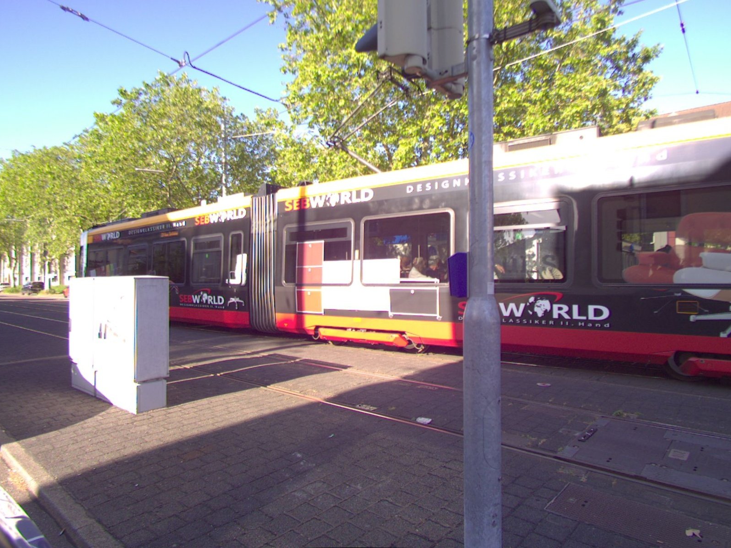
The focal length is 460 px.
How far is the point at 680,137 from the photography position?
583 centimetres

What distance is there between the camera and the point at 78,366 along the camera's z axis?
749cm

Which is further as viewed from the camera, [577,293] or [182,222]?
[182,222]

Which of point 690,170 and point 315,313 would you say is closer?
point 690,170

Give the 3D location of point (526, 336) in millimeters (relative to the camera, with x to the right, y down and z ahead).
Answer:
(2391, 903, 6808)

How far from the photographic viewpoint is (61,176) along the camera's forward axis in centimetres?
3723

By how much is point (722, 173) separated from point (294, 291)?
707 centimetres

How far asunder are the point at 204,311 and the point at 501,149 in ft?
35.4

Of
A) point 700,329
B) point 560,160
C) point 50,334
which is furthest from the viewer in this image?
point 50,334

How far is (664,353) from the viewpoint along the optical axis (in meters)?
5.85

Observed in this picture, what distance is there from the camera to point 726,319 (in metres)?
5.48

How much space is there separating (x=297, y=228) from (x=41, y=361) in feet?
16.8

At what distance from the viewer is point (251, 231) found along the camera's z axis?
1038 cm

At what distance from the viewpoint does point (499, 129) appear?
1.86 m

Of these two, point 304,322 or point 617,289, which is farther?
point 304,322

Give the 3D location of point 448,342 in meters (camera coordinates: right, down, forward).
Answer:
(1.37, 1.09, 7.55)

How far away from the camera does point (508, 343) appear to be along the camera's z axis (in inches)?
274

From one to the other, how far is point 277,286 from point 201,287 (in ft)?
8.77

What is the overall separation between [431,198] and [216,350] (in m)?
6.70

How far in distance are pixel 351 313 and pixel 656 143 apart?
5386mm

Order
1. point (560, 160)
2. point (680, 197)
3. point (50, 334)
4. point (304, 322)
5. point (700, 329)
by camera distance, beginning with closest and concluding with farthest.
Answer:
point (700, 329) → point (560, 160) → point (680, 197) → point (304, 322) → point (50, 334)

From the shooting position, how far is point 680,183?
5.76m

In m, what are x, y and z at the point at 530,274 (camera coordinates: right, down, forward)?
(2.80, 0.00, 7.80)
